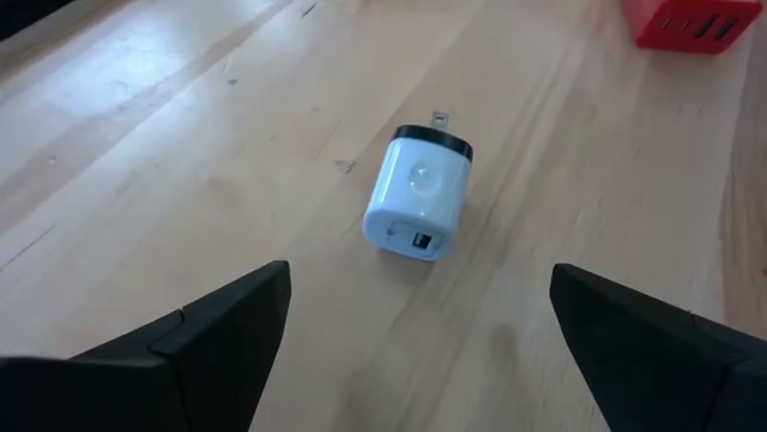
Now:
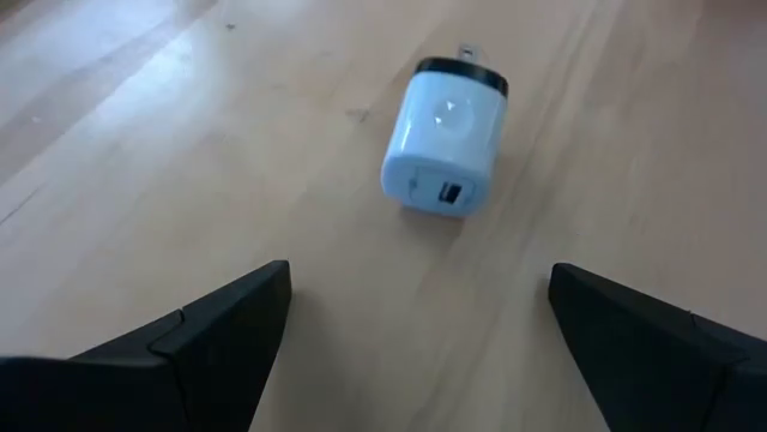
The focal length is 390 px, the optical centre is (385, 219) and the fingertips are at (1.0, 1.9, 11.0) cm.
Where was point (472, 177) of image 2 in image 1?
[440, 230]
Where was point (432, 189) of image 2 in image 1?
[406, 236]
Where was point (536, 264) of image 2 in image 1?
[497, 302]
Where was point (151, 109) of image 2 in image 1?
[158, 156]
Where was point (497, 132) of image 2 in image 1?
[463, 191]
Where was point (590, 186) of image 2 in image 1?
[544, 234]
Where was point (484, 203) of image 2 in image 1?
[450, 251]
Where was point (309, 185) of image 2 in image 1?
[300, 228]
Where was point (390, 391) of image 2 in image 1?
[368, 409]
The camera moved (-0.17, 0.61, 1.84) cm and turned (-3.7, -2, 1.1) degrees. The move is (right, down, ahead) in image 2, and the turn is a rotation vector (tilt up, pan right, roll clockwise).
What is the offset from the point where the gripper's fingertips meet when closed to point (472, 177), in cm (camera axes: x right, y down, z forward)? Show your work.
Match in image 1: (440, 230)
Lens distortion: small
With the camera's turn undone = (440, 230) rotated by (3.7, 2, -1.1) degrees = (454, 204)
Shift in y = 204 − 177 = 27 px
Pixels from centre = 204 − 219 = -15 px
Depth = (focal length × move down − pixels from centre × move ahead) / shift = (390 × 0.61 − (-15) × 1.84) / 27 = (237.9 − (-27.6)) / 27 = 265.5 / 27 = 9.8 cm
Right of the camera = (x − centre x) × depth / focal length = (472 − 385) × 9.8 / 390 = 2.2 cm
Down from the camera = (y − centre y) × depth / focal length = (177 − 219) × 9.8 / 390 = -1.1 cm
Offset = (right, down, depth) − fingertips = (2.2, -1.1, 9.8) − (1.0, 1.9, 11.0) = (1.2, -3.0, -1.2) cm
If I closed now, would that point be between the fingertips? no
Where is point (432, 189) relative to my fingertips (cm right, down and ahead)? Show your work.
Match in image 1: (406, 236)
Lens distortion: small
With the camera's turn undone = (406, 236) rotated by (3.7, 2, -1.1) degrees = (420, 210)
Shift in y = 210 − 189 = 21 px
Pixels from centre = 210 − 219 = -9 px
Depth = (focal length × move down − pixels from centre × move ahead) / shift = (390 × 0.61 − (-9) × 1.84) / 21 = (237.9 − (-16.56)) / 21 = 254.46 / 21 = 12.1 cm
Right of the camera = (x − centre x) × depth / focal length = (432 − 385) × 12.1 / 390 = 1.5 cm
Down from the camera = (y − centre y) × depth / focal length = (189 − 219) × 12.1 / 390 = -0.9 cm
Offset = (right, down, depth) − fingertips = (1.5, -0.9, 12.1) − (1.0, 1.9, 11.0) = (0.5, -2.8, 1.1) cm
If I closed now, would that point be between the fingertips? no
